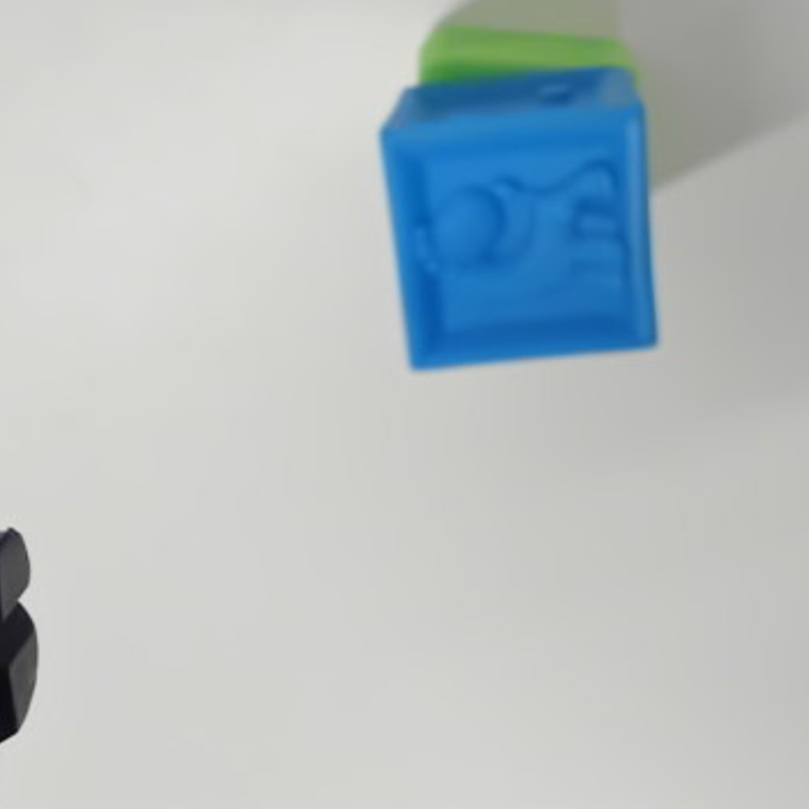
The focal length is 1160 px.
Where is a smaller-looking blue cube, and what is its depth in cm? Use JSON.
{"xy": [517, 174], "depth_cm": 24.1}
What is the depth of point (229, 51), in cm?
33.2
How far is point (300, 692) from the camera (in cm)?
39.7
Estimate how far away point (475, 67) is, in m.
0.281
